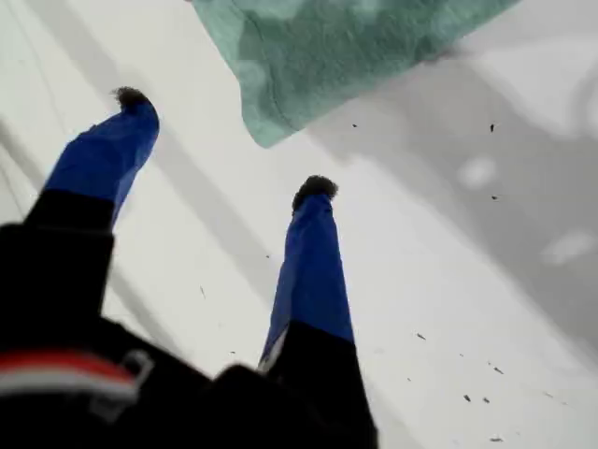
Tell me how far into the scene point [520, 123] sits, measured from the camera.
Options: 35.2 cm | 12.8 cm | 25.2 cm | 18.0 cm
Answer:
12.8 cm
